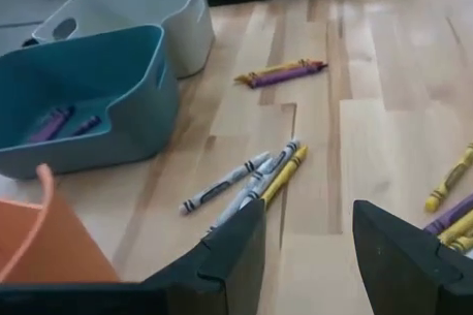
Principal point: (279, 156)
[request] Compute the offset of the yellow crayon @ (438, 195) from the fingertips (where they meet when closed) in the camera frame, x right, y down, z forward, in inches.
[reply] (4.1, 0.4, 5.2)
